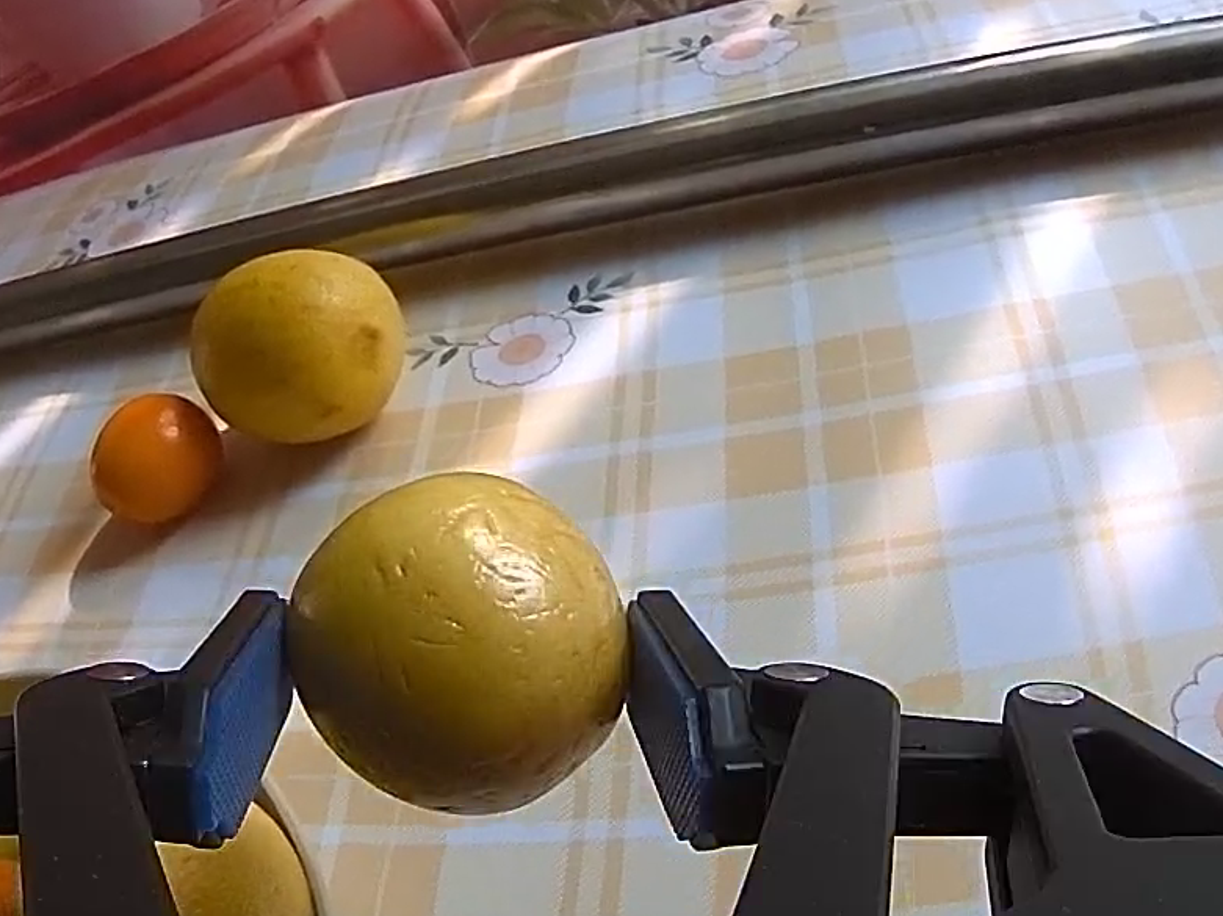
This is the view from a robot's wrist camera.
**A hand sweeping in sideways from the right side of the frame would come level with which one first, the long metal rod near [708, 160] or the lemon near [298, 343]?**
the long metal rod

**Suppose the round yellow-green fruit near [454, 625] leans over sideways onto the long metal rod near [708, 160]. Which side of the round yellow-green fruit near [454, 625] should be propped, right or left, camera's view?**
right

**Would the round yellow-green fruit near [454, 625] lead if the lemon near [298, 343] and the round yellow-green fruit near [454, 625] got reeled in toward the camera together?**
yes

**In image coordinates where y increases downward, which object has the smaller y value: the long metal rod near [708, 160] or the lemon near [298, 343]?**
the long metal rod

